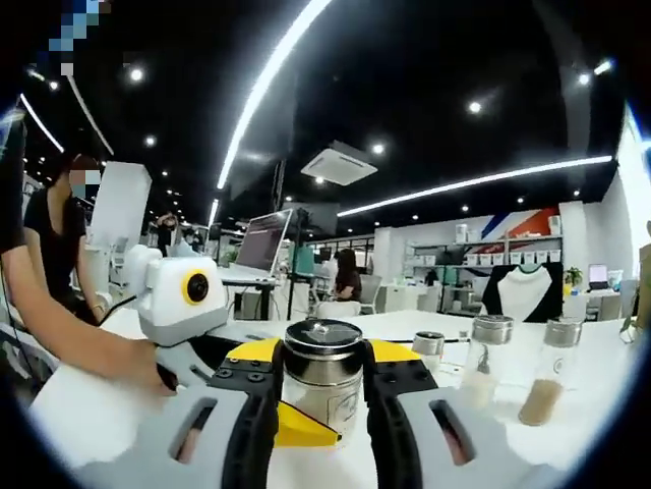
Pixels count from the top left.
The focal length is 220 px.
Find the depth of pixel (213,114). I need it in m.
2.31

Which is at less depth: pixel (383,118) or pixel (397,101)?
pixel (397,101)

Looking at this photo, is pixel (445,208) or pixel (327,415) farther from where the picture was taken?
pixel (445,208)

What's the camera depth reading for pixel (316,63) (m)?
1.60

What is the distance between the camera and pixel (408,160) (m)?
3.24

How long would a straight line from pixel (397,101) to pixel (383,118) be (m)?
0.37

